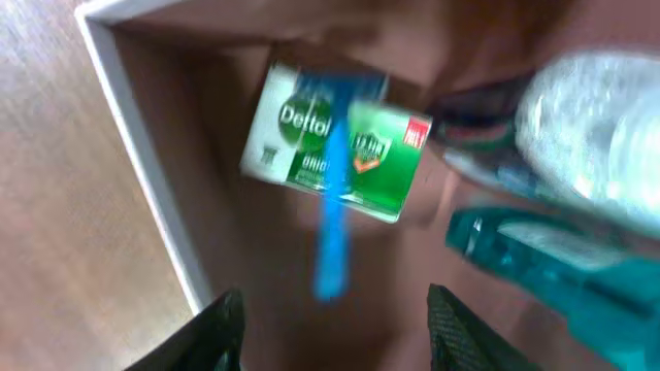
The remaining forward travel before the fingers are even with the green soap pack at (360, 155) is 8.8 cm.
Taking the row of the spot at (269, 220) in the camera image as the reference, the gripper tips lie below it.
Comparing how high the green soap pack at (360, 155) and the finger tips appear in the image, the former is higher.
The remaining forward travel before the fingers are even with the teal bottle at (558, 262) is 2.5 cm.
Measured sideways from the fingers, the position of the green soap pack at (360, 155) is 1.6 cm right.
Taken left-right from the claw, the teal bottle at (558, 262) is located 8.2 cm right.
